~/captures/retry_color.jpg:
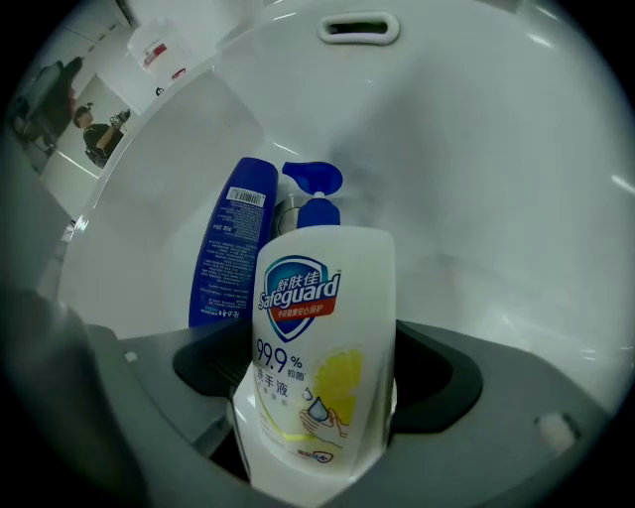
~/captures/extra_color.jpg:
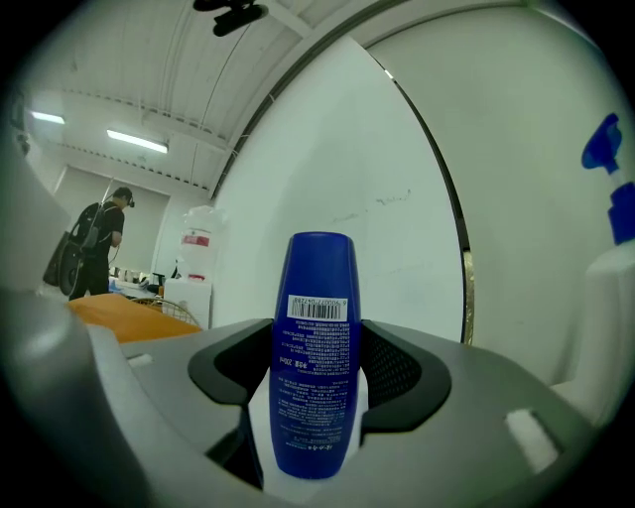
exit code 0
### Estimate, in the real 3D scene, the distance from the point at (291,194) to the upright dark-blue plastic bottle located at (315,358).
330 millimetres.

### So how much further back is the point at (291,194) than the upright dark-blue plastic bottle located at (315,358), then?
268 millimetres.

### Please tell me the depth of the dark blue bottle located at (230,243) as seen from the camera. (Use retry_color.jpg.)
114 millimetres.

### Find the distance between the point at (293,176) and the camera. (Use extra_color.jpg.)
345 millimetres.

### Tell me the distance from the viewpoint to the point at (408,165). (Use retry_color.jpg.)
83 millimetres.

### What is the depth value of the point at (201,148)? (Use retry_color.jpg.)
182 millimetres.

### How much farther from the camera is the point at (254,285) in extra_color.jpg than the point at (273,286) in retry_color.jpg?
284 millimetres.

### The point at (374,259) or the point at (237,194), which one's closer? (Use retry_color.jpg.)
The point at (374,259).

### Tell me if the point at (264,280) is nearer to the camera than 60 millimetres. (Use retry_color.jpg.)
Nope.

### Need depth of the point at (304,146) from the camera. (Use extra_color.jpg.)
350 millimetres.

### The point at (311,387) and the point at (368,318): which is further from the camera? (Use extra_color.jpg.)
The point at (368,318).

